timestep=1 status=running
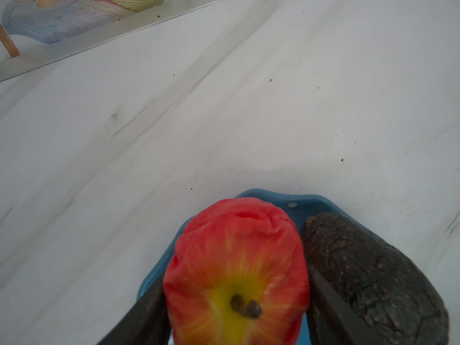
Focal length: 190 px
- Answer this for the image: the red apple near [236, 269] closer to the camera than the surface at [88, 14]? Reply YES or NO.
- YES.
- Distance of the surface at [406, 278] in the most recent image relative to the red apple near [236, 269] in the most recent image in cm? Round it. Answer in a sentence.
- A string stretched from the red apple near [236, 269] in the most recent image to the surface at [406, 278] in the most recent image would measure 9 centimetres.
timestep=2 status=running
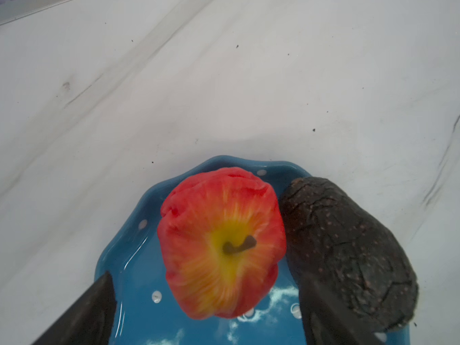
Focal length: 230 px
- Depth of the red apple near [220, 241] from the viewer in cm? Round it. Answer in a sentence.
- The depth at the red apple near [220, 241] is 10 centimetres.
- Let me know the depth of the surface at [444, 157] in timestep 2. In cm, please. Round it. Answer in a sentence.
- The z-distance from the camera to the surface at [444, 157] in timestep 2 is 19 centimetres.
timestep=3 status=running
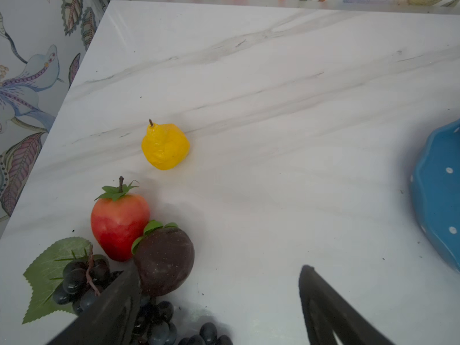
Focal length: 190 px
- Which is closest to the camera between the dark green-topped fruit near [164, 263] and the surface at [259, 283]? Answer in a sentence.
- Of the dark green-topped fruit near [164, 263] and the surface at [259, 283], the shallower in depth is the dark green-topped fruit near [164, 263].
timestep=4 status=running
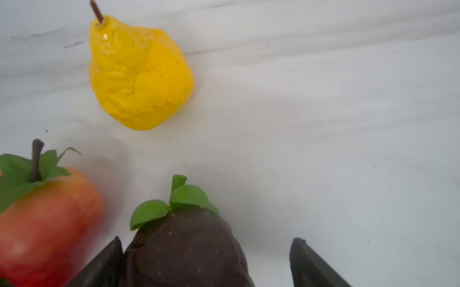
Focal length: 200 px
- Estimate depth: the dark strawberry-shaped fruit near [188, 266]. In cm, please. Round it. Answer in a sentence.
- The distance between the lens and the dark strawberry-shaped fruit near [188, 266] is 7 centimetres.
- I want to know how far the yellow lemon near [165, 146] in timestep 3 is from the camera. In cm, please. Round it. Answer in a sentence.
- The range from the camera to the yellow lemon near [165, 146] in timestep 3 is 21 centimetres.
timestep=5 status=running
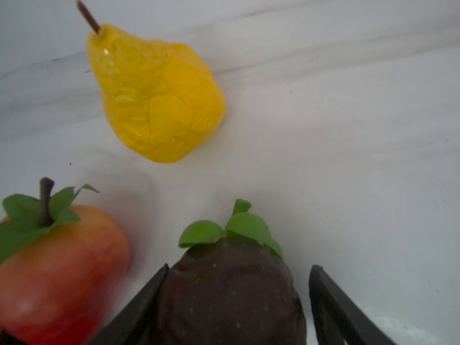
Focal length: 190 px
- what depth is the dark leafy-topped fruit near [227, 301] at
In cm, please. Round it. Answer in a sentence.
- From the lens, the dark leafy-topped fruit near [227, 301] is about 6 centimetres away.
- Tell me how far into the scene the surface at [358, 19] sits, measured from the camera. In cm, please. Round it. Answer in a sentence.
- From the lens, the surface at [358, 19] is about 10 centimetres away.
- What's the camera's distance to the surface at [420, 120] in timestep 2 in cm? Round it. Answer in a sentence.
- In camera coordinates, the surface at [420, 120] in timestep 2 has a depth of 20 centimetres.
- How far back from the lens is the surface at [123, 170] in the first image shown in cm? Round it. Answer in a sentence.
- The surface at [123, 170] in the first image shown lies at roughly 17 centimetres from the camera.
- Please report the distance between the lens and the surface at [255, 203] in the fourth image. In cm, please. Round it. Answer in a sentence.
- Seen from the camera, the surface at [255, 203] in the fourth image lies at a depth of 13 centimetres.
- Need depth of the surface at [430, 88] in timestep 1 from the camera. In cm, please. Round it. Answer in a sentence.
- The camera sees the surface at [430, 88] in timestep 1 at a depth of 16 centimetres.
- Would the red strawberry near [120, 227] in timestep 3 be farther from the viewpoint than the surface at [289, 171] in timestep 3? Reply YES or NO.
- NO.
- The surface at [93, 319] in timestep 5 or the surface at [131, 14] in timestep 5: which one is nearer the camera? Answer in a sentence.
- Between the surface at [93, 319] in timestep 5 and the surface at [131, 14] in timestep 5, the one more in the foreground is the surface at [93, 319] in timestep 5.
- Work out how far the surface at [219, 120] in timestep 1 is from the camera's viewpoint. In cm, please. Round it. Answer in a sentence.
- The surface at [219, 120] in timestep 1 is at a depth of 17 centimetres.
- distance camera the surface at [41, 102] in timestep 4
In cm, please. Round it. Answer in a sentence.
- The surface at [41, 102] in timestep 4 appears at a camera distance of 13 centimetres.
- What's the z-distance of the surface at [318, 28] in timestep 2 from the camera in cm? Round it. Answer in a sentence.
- Looking through the camera, the surface at [318, 28] in timestep 2 is about 20 centimetres away.
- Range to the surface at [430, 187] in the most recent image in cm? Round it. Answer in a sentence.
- The distance between the camera and the surface at [430, 187] in the most recent image comes out to 9 centimetres.
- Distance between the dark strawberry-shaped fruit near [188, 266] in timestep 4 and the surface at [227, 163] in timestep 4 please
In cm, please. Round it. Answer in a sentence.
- In the real scene, the dark strawberry-shaped fruit near [188, 266] in timestep 4 and the surface at [227, 163] in timestep 4 are separated by 7 centimetres, point to point.
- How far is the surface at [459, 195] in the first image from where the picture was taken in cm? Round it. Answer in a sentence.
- The surface at [459, 195] in the first image appears at a camera distance of 14 centimetres.
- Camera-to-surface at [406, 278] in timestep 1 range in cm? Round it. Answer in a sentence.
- The distance between the camera and the surface at [406, 278] in timestep 1 comes out to 9 centimetres.
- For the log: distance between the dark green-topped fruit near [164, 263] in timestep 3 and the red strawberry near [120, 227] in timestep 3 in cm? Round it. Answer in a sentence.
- The dark green-topped fruit near [164, 263] in timestep 3 and the red strawberry near [120, 227] in timestep 3 sit about 6 centimetres from each other.
